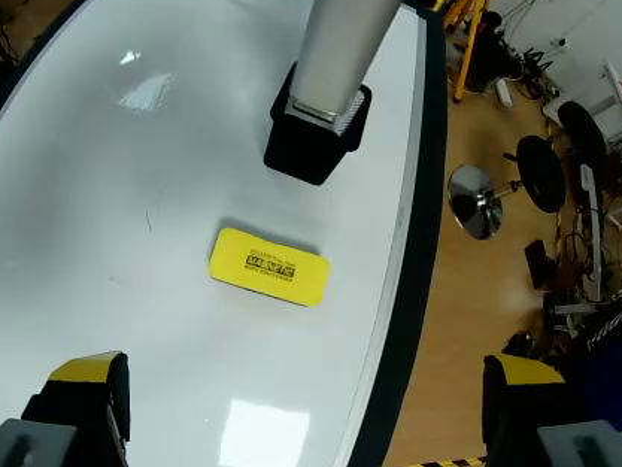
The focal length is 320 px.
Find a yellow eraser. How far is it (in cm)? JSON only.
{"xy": [249, 261], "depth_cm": 28.4}
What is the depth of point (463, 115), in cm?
155.4
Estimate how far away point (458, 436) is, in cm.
109.0
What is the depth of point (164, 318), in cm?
27.7
